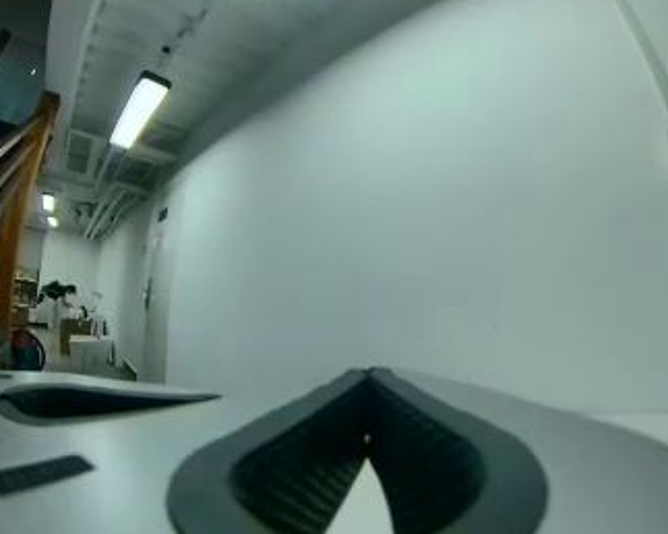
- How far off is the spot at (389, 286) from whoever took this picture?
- about 97.5 cm
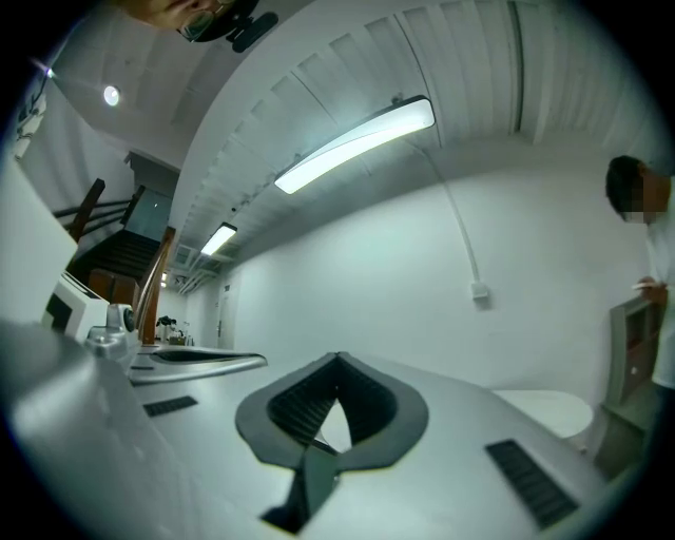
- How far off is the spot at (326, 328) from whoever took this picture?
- about 125.4 cm
